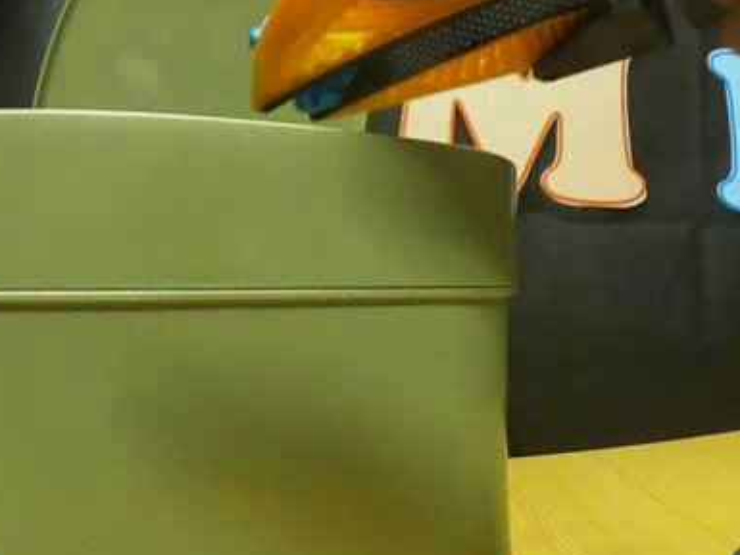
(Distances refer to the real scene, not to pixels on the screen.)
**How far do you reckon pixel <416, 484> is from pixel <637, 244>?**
It comes to 63.5 centimeters.

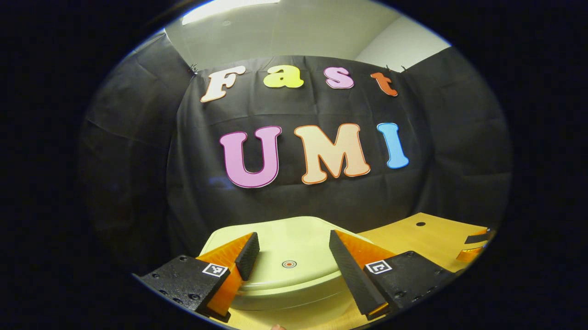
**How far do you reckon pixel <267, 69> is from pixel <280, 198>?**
It comes to 77.8 centimeters.

